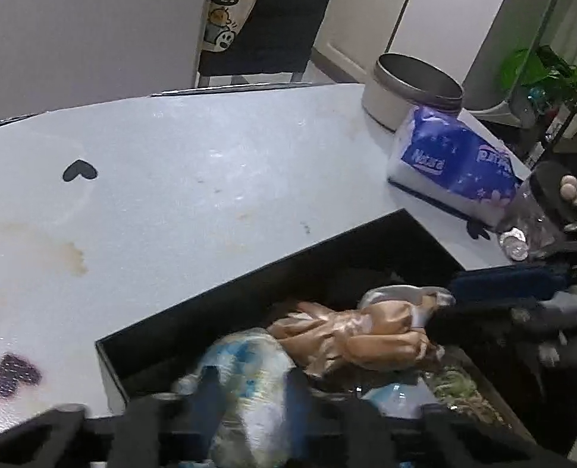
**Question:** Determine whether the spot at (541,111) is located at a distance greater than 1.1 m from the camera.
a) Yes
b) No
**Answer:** a

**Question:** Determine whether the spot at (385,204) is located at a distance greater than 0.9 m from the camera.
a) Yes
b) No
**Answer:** b

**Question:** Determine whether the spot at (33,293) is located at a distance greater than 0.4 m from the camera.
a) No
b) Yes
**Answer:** a

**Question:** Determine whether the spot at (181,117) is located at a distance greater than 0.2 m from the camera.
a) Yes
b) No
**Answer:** a

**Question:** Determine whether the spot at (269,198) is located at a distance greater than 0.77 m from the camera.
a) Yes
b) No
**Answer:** b

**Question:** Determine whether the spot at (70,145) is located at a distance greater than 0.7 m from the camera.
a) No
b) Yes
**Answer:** a

